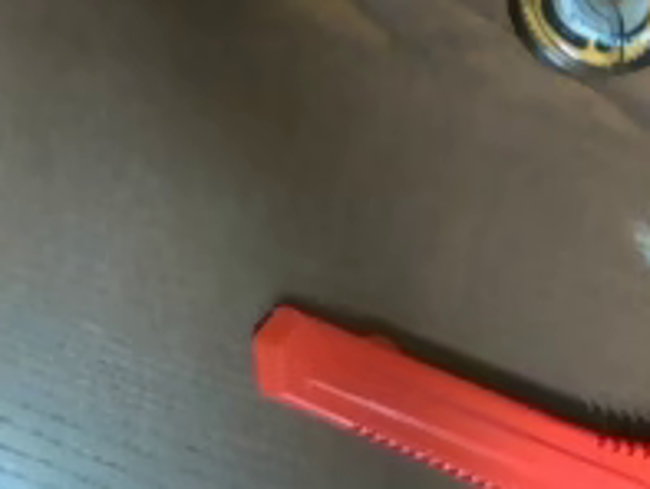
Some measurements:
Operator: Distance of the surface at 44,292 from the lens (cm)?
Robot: That's 28.0 cm.
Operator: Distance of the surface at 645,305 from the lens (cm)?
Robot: That's 31.8 cm.
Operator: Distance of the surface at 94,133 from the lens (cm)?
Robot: That's 28.3 cm.
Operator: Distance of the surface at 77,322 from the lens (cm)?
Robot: That's 28.2 cm.
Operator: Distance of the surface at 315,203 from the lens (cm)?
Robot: That's 29.6 cm.
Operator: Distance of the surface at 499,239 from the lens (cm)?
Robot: That's 30.8 cm.
